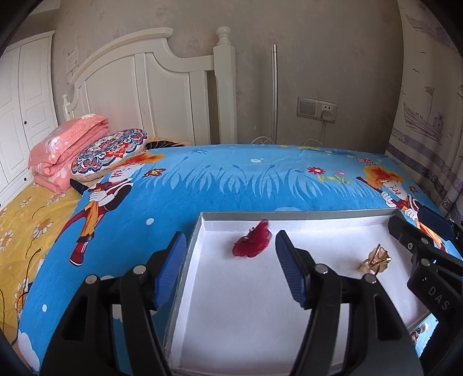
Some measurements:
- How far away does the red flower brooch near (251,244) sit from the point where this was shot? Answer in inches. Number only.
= 7.1
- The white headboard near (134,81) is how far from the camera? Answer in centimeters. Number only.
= 70.5
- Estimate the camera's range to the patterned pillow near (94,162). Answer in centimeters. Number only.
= 49.8
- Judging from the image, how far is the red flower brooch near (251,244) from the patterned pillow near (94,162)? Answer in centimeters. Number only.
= 62.4
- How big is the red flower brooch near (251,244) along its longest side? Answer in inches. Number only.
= 1.7
